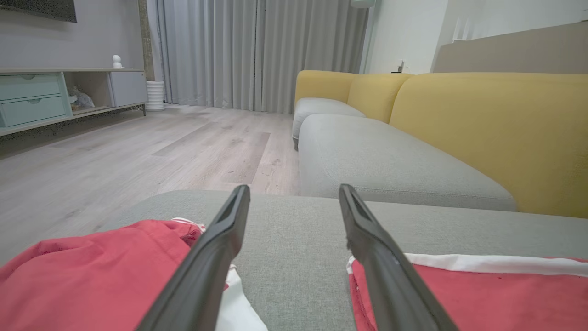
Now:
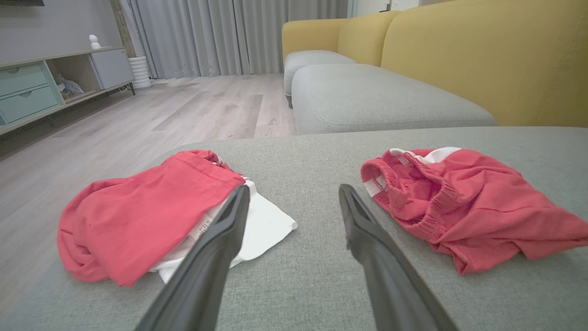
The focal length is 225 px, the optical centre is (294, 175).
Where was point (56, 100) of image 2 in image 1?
[64, 111]
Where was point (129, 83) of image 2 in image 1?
[142, 104]
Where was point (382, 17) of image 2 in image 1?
[394, 77]
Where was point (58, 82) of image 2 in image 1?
[71, 94]
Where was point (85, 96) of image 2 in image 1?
[95, 111]
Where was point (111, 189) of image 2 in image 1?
[60, 255]
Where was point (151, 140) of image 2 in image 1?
[148, 165]
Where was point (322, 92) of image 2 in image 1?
[332, 145]
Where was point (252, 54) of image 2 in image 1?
[266, 93]
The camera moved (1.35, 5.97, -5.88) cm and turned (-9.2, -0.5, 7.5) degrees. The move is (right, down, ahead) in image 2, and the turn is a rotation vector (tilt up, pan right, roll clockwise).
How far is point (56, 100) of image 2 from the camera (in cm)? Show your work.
Match in image 1: (64, 111)
Lens distortion: too large to triangulate
Depth by eye: about 154.6 cm
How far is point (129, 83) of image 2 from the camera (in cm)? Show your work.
Match in image 1: (142, 104)
Lens distortion: small
With the camera's turn undone = (142, 104) rotated by (9.2, 0.5, -7.5) degrees = (125, 85)
Shift in x = 125 - 129 = -4 px, too small to triangulate
Depth by eye: about 240.7 cm
